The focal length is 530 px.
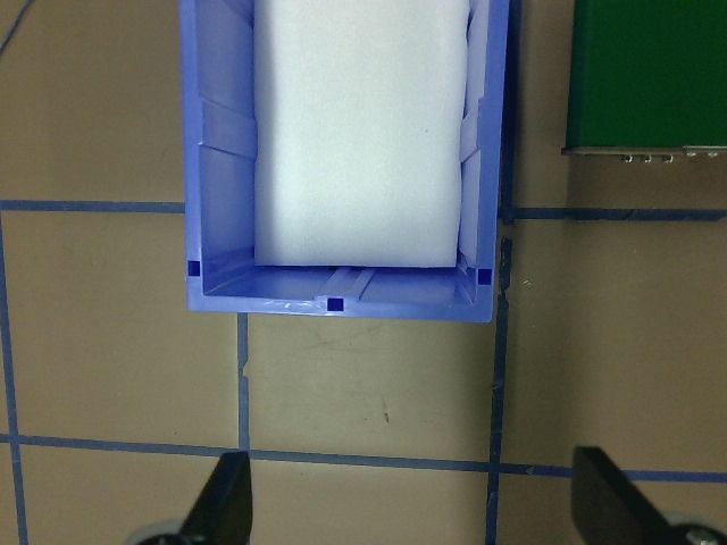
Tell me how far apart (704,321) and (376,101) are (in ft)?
1.112

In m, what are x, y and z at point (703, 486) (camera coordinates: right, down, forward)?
(0.305, 0.194, 0.476)

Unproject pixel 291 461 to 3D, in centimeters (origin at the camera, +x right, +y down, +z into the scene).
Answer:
(-7.5, 18.4, 51.4)

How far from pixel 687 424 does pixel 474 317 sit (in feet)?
0.905

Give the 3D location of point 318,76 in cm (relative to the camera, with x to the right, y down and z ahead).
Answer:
(-4.0, -16.0, 42.7)

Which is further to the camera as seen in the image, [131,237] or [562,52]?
[131,237]

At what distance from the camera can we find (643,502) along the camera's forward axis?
0.114m

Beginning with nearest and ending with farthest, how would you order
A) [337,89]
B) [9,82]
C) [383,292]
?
1. [383,292]
2. [337,89]
3. [9,82]

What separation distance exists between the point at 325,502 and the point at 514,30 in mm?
465

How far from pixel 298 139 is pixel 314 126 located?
0.017 m

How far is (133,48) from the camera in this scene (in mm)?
471

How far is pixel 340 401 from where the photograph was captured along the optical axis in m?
0.500

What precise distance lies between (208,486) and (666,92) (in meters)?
0.390

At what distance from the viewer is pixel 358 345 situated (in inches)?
19.29

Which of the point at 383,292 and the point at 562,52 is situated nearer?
the point at 383,292

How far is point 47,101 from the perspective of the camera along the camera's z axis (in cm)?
48.6

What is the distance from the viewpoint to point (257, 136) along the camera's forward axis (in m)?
0.436

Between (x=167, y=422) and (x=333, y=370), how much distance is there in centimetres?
17.8

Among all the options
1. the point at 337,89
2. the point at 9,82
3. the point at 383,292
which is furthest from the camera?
the point at 9,82

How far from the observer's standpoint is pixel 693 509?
0.480 m

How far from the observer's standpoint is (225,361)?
50.6 centimetres

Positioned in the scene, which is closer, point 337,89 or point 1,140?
point 337,89

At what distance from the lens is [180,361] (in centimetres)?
51.1
